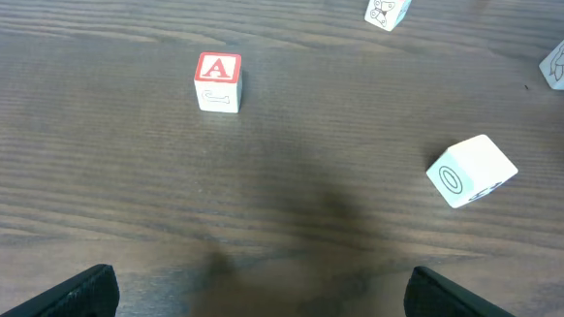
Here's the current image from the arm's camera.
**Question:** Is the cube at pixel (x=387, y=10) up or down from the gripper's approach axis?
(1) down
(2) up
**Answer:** 2

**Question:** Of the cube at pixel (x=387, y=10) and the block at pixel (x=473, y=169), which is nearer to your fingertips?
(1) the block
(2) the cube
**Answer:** 1

